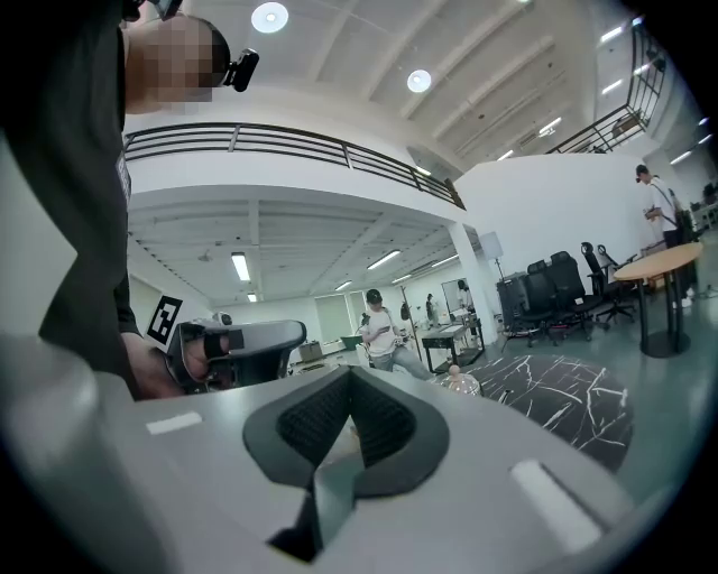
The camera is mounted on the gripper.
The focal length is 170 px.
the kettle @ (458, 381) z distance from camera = 0.323 m
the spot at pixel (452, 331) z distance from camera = 2.184 m
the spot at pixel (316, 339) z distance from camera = 6.284 m
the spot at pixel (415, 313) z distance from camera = 6.699 m
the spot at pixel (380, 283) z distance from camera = 6.859 m
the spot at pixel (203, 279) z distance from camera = 3.114 m
